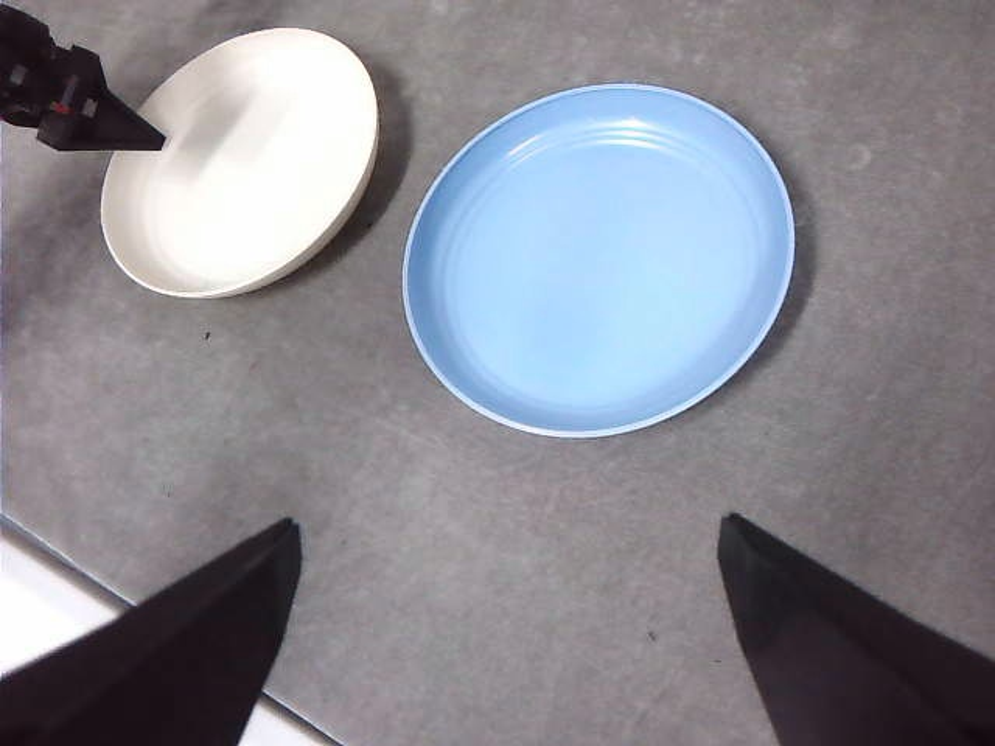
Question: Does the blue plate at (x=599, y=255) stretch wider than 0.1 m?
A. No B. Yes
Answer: B

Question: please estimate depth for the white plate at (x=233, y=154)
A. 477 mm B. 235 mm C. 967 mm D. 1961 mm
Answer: A

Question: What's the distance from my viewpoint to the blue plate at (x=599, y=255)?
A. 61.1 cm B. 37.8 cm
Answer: B

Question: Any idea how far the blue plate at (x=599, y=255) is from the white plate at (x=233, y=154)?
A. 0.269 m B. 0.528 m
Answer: A

